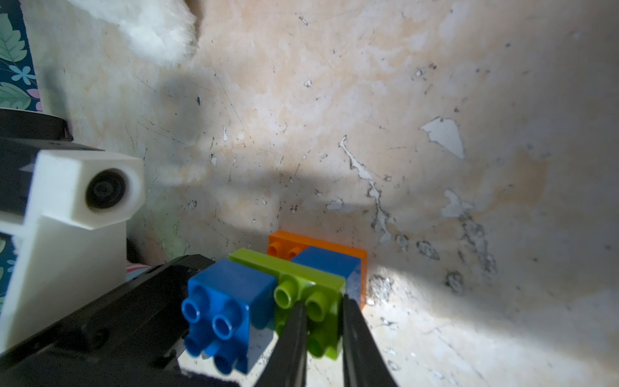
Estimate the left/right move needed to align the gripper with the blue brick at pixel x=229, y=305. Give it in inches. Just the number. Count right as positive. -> -1.4
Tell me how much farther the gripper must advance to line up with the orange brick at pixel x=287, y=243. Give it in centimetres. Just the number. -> 3.4
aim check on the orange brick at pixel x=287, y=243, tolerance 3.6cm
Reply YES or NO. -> YES.
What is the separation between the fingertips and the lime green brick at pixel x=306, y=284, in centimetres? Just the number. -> 1.8
